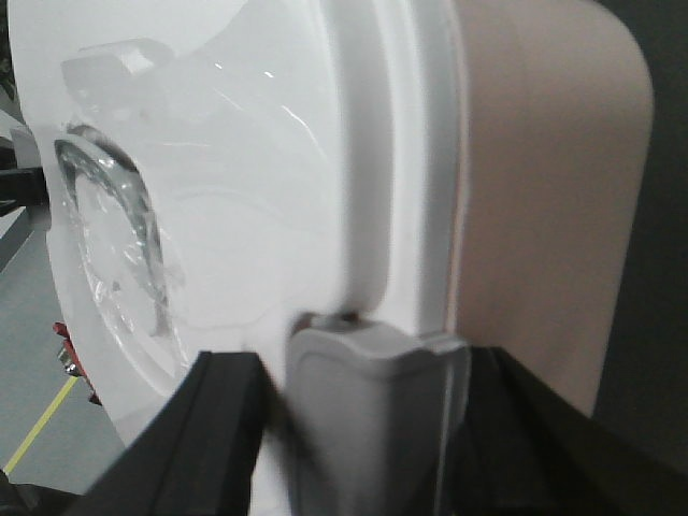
**Give the depth of the point at (x=550, y=348) relative to the camera. In meters, please.**
0.123

**Quick one: depth of the point at (x=355, y=292) in meters?**
0.094

**Work out how far the point at (x=131, y=304) is from the camera's viewpoint. In meters, please.**
0.200

**I need to know: is the point at (x=349, y=180) nearer the camera than the point at (x=216, y=89) is? True or false?**
True

